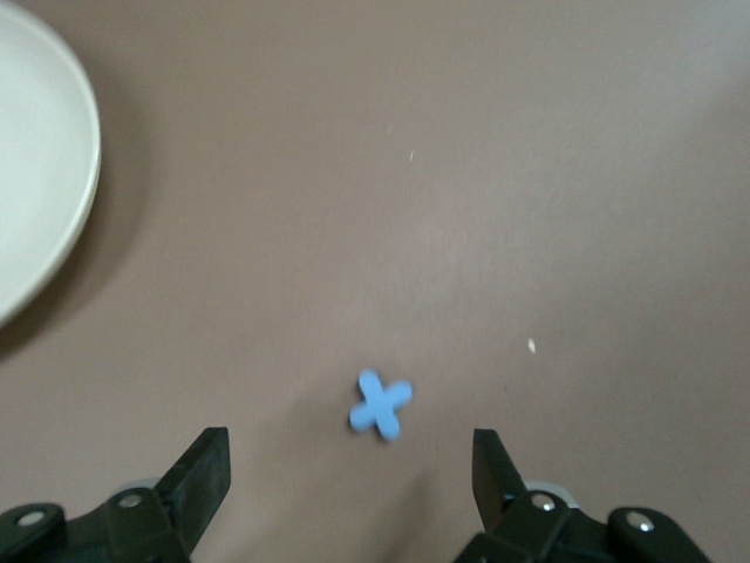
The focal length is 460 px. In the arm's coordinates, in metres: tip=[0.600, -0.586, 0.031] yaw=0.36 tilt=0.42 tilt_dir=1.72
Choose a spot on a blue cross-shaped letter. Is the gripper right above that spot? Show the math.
Blue cross-shaped letter: at (380, 405)
Going straight down, the gripper lands at: (348, 455)
Gap right in the picture: about 0.013 m
Gap up in the picture: about 0.021 m
Picture right, in the arm's axes = (cos(yaw), sin(yaw)) = (cos(0.36), sin(0.36)) = (0.936, 0.352)
Picture up, in the arm's axes = (-sin(yaw), cos(yaw)) = (-0.352, 0.936)
Move = gap right * picture right + gap up * picture up = 0.013 * (0.936, 0.352) + 0.021 * (-0.352, 0.936) = (0.005, 0.024) m
Goal = tip + move = (0.600, -0.586) + (0.005, 0.024) = (0.605, -0.562) m
Distance to move = sqrt(0.005^2 + 0.024^2) = 0.025 m
Lined up (within 0.02 m)? 0.025 >= 0.02, so no
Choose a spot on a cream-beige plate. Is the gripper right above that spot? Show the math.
Cream-beige plate: at (35, 177)
Going straight down, the gripper lands at: (348, 455)
Gap right in the picture: about -0.152 m
Gap up in the picture: about 0.128 m
Picture right, in the arm's axes = (cos(yaw), sin(yaw)) = (cos(0.36), sin(0.36)) = (0.936, 0.352)
Picture up, in the arm's axes = (-sin(yaw), cos(yaw)) = (-0.352, 0.936)
Move = gap right * picture right + gap up * picture up = -0.152 * (0.936, 0.352) + 0.128 * (-0.352, 0.936) = (-0.187, 0.066) m
Goal = tip + move = (0.600, -0.586) + (-0.187, 0.066) = (0.413, -0.520) m
Distance to move = sqrt((-0.187)^2 + 0.066^2) = 0.198 m
Lined up (within 0.02 m)? 0.198 >= 0.02, so no
